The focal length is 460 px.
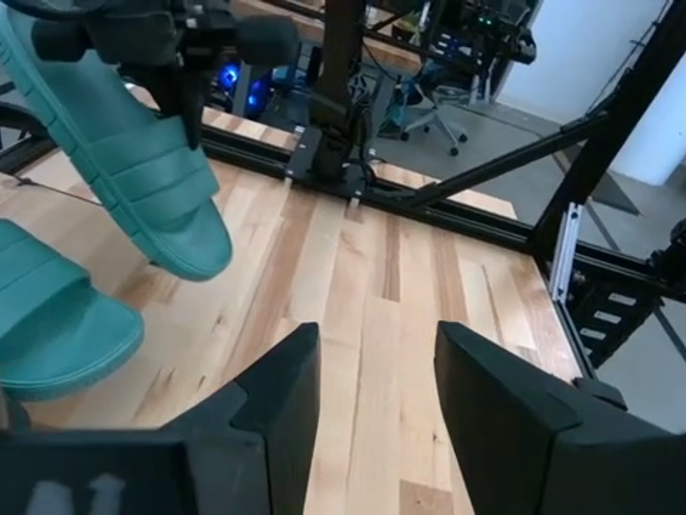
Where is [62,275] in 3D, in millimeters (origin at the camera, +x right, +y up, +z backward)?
(-190, -12, -309)

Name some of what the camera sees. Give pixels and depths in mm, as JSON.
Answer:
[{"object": "carried teal slide", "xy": [123, 143], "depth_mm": 337}]

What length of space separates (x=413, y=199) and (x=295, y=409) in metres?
0.688

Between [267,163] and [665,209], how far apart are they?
437.2cm

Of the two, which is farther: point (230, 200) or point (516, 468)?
point (230, 200)

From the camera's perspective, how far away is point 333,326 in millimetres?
500

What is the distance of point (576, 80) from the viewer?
14.684 feet

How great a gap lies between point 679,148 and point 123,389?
17.353 ft

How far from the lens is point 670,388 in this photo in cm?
206.9

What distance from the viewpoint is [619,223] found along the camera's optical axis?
3417 millimetres

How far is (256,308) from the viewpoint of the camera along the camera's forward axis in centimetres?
48.7

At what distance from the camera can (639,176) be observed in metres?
4.519

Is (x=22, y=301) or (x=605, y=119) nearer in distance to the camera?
(x=22, y=301)

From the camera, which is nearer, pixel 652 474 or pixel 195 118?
pixel 652 474

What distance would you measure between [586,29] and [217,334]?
4.949 meters

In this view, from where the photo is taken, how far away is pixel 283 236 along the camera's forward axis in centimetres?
60.5

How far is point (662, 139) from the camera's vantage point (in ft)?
14.194

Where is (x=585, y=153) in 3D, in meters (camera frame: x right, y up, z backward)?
(0.349, 0.150, -0.667)
